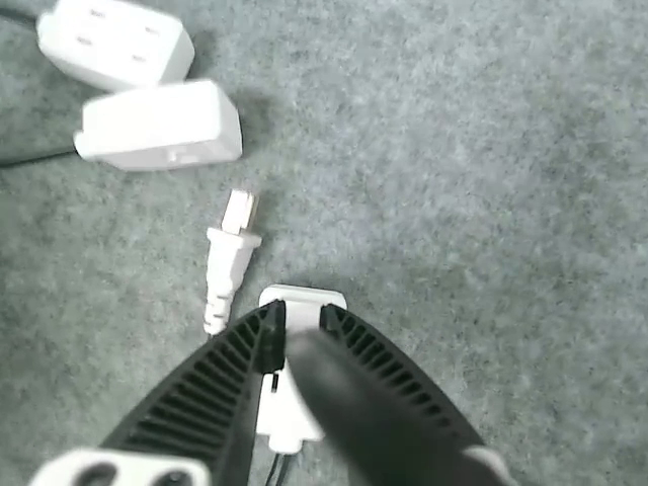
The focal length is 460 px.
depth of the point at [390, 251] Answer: The estimated depth of the point at [390, 251] from the camera is 188 mm.
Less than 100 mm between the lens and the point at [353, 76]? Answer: no
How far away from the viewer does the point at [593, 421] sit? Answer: Seen from the camera, the point at [593, 421] lies at a depth of 174 mm.
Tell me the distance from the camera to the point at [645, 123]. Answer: The distance from the camera to the point at [645, 123] comes out to 195 mm.
